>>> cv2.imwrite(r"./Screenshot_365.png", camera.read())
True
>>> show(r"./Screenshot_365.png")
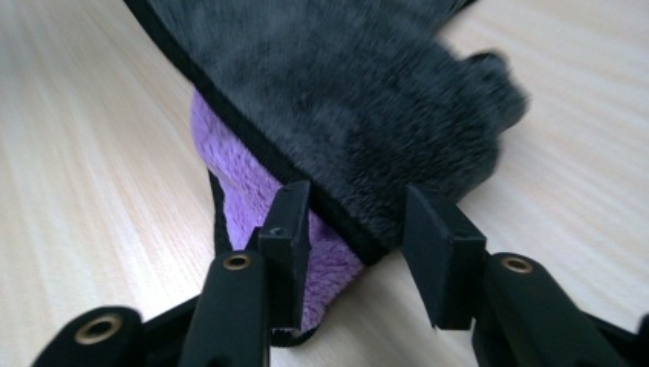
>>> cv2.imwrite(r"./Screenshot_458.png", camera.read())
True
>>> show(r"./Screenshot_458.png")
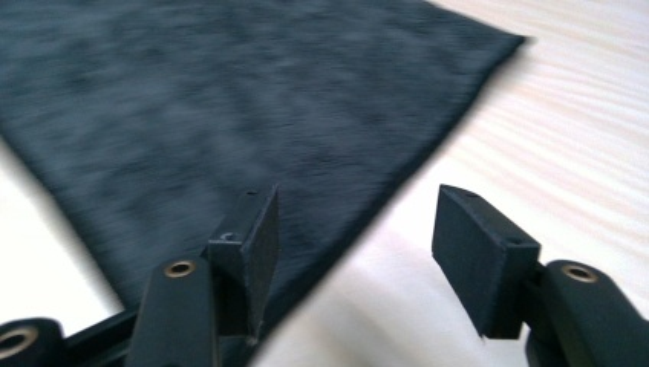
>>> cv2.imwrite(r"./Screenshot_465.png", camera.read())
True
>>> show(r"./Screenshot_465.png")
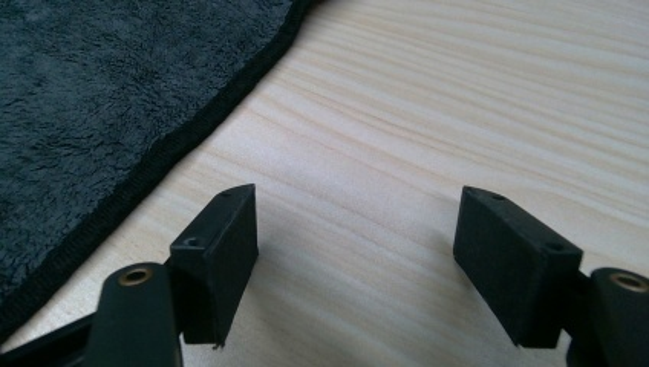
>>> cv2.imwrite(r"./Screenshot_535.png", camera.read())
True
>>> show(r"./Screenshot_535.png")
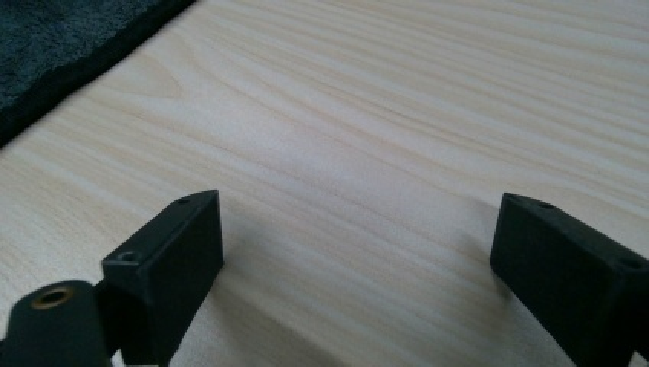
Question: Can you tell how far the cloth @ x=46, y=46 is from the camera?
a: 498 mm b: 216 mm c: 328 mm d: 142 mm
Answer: d

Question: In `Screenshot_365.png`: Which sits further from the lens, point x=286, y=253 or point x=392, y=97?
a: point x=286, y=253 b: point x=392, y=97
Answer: b

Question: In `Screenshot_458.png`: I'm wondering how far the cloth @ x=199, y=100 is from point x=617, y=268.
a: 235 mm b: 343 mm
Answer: a

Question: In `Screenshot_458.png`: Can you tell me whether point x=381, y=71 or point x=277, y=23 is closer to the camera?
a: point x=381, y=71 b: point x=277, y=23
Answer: a

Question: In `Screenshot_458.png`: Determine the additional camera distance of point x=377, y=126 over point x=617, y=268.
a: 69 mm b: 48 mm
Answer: b

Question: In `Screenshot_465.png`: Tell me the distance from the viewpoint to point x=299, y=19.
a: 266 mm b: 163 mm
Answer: b

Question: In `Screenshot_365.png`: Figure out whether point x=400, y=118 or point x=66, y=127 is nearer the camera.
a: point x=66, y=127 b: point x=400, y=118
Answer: b

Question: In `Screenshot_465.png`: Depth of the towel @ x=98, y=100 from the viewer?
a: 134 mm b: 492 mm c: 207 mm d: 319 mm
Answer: a

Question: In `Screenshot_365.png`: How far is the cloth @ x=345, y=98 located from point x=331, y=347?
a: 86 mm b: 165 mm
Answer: a

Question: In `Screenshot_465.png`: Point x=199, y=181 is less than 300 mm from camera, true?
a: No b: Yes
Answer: b

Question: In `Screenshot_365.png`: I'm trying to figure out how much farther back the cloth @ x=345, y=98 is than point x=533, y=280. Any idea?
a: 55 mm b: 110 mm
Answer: a

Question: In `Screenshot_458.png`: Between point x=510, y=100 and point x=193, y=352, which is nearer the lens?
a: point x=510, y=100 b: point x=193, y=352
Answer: b

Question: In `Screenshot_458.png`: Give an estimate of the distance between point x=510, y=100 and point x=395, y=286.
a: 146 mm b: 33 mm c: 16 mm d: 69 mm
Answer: a

